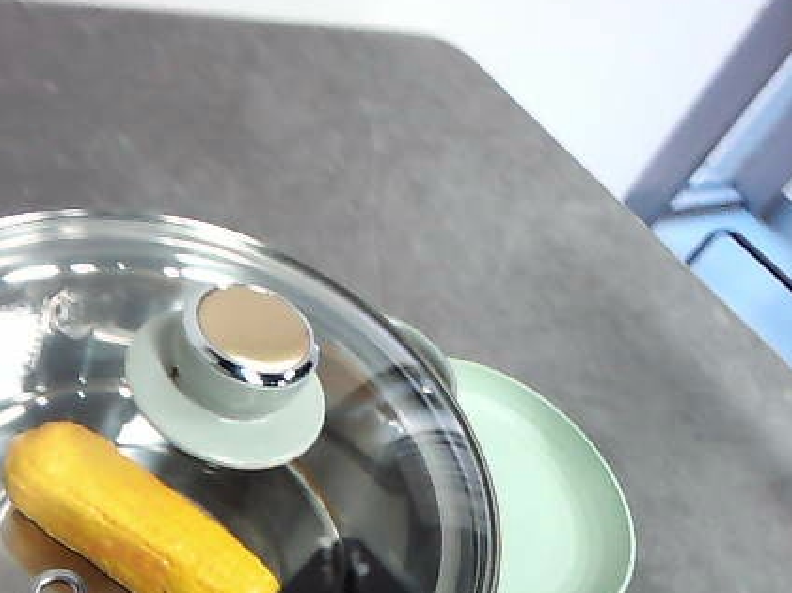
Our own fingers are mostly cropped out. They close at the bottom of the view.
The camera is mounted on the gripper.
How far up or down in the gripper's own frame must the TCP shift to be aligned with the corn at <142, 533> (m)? down: 0.095 m
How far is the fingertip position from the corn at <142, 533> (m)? roughly 0.217 m
